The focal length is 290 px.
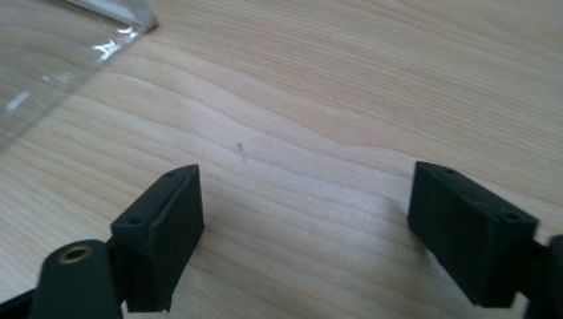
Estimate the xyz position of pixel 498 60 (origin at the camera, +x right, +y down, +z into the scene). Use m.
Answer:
(0.115, -0.052, 0.151)

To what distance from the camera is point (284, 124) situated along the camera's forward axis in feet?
0.42

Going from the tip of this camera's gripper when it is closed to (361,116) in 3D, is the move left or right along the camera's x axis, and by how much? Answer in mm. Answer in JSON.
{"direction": "right", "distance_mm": 28}

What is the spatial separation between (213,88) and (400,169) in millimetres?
91

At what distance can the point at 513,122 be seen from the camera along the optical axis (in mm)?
131

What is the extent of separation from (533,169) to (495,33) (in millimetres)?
88

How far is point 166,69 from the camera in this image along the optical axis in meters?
0.14

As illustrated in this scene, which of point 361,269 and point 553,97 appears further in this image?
point 553,97

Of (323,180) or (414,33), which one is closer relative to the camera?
(323,180)

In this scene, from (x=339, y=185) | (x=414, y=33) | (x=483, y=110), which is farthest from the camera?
(x=414, y=33)

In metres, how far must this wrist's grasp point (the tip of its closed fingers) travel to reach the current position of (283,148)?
0.02

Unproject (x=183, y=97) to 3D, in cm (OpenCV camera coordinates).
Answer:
(-4.5, -2.8, 13.3)

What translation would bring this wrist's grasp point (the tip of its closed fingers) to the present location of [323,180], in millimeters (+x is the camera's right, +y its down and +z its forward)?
(8, 2, 2)

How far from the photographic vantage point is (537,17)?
0.556 feet

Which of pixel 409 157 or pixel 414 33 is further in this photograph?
pixel 414 33

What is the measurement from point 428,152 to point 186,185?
3.89 inches

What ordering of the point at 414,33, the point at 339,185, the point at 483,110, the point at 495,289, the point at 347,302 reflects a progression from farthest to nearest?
the point at 414,33, the point at 483,110, the point at 339,185, the point at 347,302, the point at 495,289

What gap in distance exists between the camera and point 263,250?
0.328 ft

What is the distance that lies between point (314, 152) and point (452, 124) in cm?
6.6

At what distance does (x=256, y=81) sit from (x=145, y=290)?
10.3 cm

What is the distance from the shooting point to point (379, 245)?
102 millimetres

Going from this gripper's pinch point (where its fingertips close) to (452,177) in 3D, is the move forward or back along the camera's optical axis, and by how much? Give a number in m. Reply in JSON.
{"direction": "back", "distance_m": 0.036}

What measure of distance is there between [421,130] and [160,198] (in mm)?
111

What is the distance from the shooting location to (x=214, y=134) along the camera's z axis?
0.12 m

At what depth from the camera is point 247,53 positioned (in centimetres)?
14.9

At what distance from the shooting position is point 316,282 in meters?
0.10

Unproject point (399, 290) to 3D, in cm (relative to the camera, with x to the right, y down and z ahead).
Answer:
(3.9, 4.3, 9.5)
